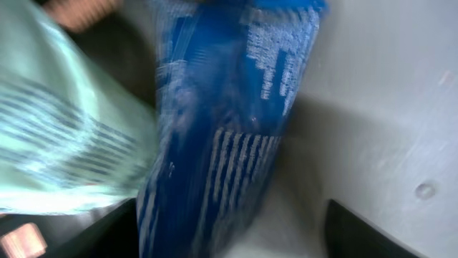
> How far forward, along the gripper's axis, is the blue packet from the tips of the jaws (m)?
0.01 m
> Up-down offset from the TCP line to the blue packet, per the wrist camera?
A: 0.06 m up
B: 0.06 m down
A
